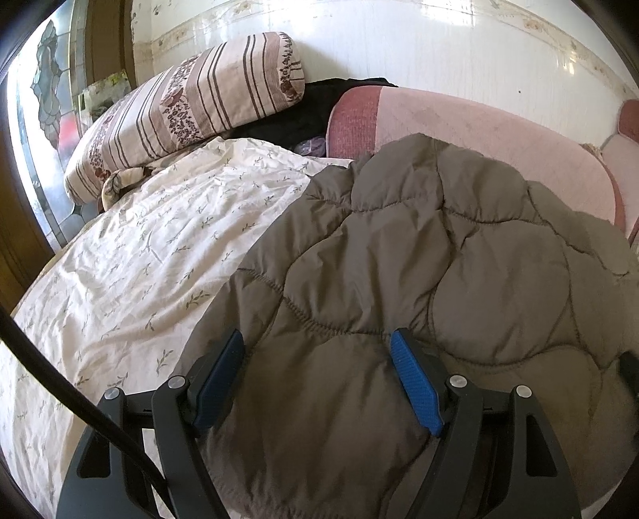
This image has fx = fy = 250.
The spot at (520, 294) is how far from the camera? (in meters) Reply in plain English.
From where the picture was taken, the spot at (520, 294) is about 0.103 m away.
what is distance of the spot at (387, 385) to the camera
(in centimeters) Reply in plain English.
The range from the camera to the spot at (387, 385) is 10.4 cm.
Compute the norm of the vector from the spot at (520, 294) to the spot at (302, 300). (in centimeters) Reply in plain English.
The straight-line distance between the spot at (520, 294) and the spot at (302, 300) is 12.8 cm.
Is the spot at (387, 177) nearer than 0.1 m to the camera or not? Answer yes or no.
No
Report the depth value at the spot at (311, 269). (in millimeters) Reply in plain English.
From the viewpoint of this photo, the spot at (311, 269) is 152 mm away.
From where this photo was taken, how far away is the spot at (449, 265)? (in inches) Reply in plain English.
The spot at (449, 265) is at a depth of 5.3 in.
